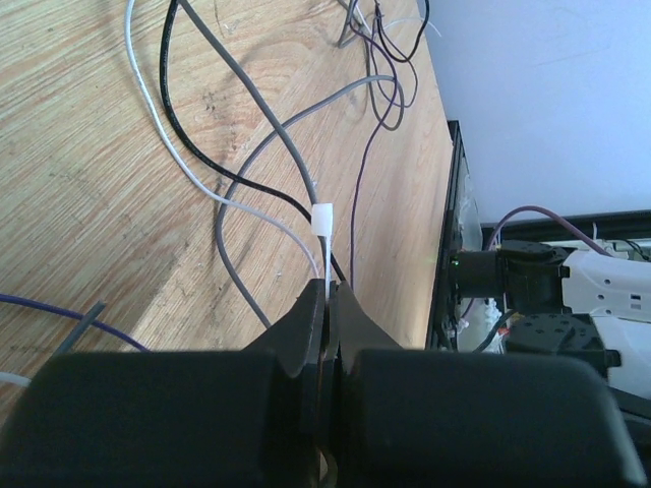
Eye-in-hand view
Q1. I wonder if the point at (x=466, y=46) is further away from the camera than the point at (x=283, y=97).
A1. Yes

Q2. Which one is deeper in the image, the point at (x=64, y=45) or the point at (x=161, y=139)?
A2. The point at (x=161, y=139)

Q3. Could you tell me how far apart the point at (x=475, y=196) and the point at (x=490, y=149) really are?
A3. About 11.7 cm

